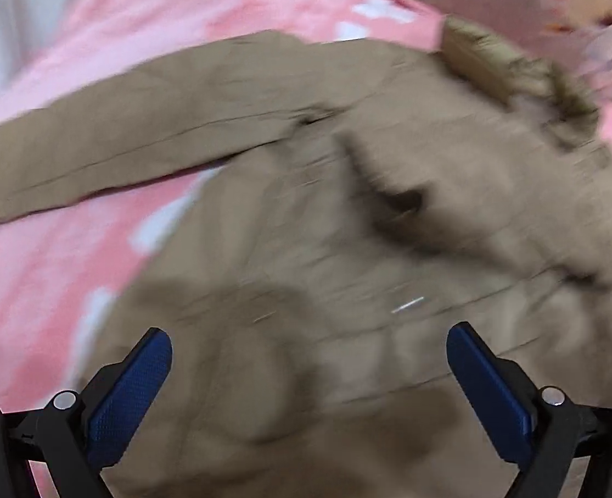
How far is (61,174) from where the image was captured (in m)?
0.196

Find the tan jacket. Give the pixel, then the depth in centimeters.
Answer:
(362,311), 16.7 centimeters

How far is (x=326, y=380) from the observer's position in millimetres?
147

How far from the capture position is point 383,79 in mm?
289

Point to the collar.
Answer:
(499, 64)

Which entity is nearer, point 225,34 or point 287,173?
point 287,173

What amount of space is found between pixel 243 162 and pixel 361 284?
107 mm

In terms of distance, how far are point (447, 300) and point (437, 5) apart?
1.797ft

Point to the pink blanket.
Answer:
(5, 311)

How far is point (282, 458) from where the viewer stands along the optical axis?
0.407 ft

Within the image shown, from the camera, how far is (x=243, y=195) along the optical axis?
194 mm

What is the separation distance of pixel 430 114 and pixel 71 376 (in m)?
0.332

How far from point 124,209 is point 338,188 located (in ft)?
0.469

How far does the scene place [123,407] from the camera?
75 millimetres

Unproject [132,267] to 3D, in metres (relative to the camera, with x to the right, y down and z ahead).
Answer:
(-0.104, 0.012, 0.184)

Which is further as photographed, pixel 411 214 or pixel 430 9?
pixel 430 9

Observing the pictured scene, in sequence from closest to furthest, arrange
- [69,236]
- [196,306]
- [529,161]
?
1. [196,306]
2. [69,236]
3. [529,161]

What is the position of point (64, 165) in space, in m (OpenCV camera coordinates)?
(-0.182, -0.060, 0.200)

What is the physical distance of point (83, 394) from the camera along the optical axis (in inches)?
2.68

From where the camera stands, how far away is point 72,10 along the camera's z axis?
0.992 ft
